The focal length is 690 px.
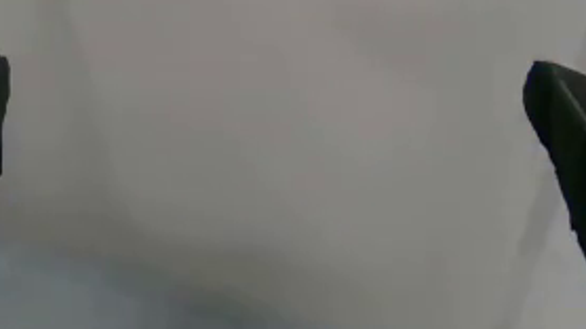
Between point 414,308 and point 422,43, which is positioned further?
point 414,308

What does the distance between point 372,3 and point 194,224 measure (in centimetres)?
34.7

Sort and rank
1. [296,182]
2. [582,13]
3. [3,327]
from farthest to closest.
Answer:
[3,327] > [296,182] > [582,13]

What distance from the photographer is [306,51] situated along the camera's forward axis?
47.4 cm

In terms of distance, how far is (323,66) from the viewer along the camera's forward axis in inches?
18.90

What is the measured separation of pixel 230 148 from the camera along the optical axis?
58.0 centimetres

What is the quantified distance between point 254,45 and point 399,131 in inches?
4.75

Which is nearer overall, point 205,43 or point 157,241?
point 205,43

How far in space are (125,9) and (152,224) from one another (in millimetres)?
292

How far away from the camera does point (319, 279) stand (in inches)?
27.61

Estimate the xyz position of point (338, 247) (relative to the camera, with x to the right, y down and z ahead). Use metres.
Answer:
(0.039, 0.074, 0.642)

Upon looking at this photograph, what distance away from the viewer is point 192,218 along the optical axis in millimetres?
692

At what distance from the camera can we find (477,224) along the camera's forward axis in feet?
1.826

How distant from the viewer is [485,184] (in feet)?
1.708

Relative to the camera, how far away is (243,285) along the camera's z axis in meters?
0.769

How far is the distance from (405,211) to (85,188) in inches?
13.27

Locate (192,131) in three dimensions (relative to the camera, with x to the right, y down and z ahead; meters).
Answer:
(-0.085, -0.028, 0.577)

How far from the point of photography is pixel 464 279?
617 millimetres

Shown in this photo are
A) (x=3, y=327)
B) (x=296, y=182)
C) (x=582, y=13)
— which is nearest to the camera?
(x=582, y=13)

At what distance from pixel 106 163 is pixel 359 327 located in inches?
12.41

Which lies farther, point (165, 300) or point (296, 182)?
point (165, 300)

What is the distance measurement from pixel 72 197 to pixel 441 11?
0.472 m

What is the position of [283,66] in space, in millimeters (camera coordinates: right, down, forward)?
(-7, -70, 491)
